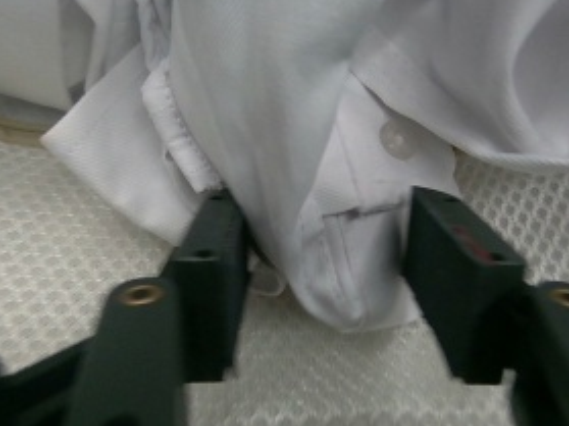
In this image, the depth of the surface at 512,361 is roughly 3 inches.
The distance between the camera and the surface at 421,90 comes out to 4 inches.
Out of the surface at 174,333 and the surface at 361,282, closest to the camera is the surface at 174,333.
